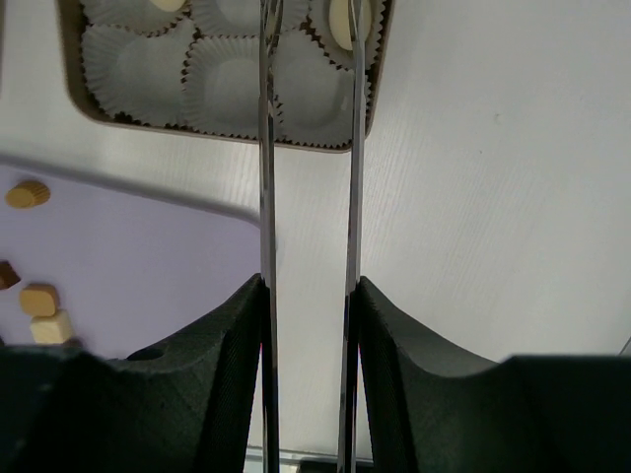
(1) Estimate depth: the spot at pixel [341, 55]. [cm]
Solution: around 25.3 centimetres
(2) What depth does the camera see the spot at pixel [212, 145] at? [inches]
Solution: around 11.6 inches
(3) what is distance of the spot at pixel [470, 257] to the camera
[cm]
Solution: around 35.1 centimetres
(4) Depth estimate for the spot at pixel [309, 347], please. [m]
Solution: around 0.376 metres
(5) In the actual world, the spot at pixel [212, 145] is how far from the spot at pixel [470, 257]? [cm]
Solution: around 24.4 centimetres
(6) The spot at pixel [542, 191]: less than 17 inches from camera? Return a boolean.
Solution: true
